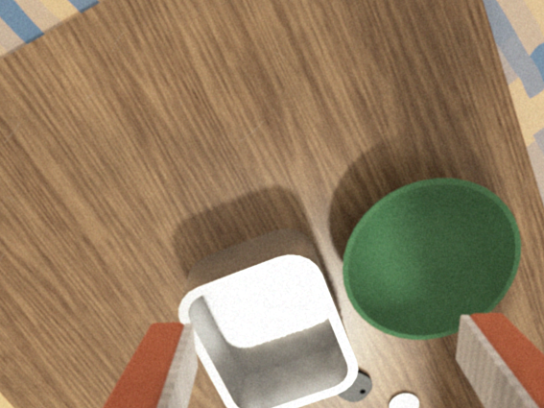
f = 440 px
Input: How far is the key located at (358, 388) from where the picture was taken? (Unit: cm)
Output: Roughly 28.5 centimeters from the viewpoint.
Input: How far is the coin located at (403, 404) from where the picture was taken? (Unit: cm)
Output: Roughly 29.3 centimeters from the viewpoint.
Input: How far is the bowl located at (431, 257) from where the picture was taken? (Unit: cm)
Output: Roughly 25.5 centimeters from the viewpoint.
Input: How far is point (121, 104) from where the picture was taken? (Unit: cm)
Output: Roughly 22.3 centimeters from the viewpoint.
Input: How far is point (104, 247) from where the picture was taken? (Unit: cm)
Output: Roughly 24.9 centimeters from the viewpoint.
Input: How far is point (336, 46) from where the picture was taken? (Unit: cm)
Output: Roughly 21.8 centimeters from the viewpoint.
